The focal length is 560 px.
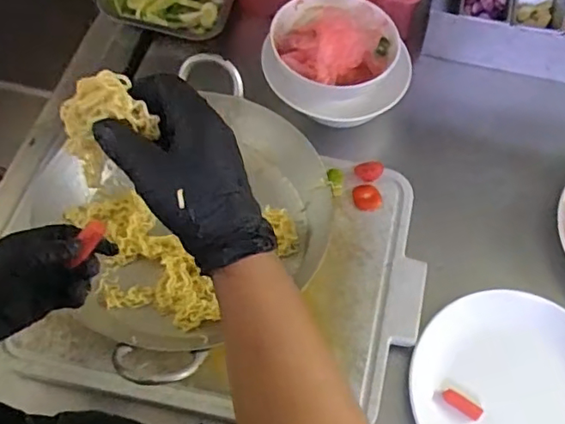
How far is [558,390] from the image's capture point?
0.59 m

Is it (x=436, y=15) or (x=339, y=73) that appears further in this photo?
(x=436, y=15)

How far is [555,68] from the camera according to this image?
80.3 cm

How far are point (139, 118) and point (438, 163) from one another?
22.53 inches

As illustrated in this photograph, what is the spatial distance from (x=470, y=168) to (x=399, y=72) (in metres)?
0.22

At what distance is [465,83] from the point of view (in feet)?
2.81

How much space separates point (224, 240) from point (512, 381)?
1.405ft

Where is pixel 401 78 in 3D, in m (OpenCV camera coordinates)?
(0.153, -0.169, 0.711)

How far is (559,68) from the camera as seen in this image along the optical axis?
0.80 metres

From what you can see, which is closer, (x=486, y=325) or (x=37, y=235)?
(x=37, y=235)

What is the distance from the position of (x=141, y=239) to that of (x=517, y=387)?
460 mm

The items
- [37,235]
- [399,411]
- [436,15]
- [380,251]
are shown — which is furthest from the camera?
[436,15]

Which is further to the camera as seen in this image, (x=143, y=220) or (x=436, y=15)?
(x=436, y=15)

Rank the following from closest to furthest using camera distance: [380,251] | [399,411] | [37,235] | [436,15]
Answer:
[37,235] < [399,411] < [380,251] < [436,15]

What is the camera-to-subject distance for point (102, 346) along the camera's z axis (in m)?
0.63

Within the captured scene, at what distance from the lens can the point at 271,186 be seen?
0.73m

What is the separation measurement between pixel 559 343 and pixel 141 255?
49.4 cm

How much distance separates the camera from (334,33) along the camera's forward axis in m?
0.70

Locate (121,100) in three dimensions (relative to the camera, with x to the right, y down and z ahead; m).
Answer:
(-0.100, -0.069, 0.369)

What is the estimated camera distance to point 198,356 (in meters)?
0.55

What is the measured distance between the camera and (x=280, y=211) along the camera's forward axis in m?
0.67

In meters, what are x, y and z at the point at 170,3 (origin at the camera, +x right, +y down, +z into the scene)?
(-0.177, -0.335, 0.943)

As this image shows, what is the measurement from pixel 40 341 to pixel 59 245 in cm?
19.3
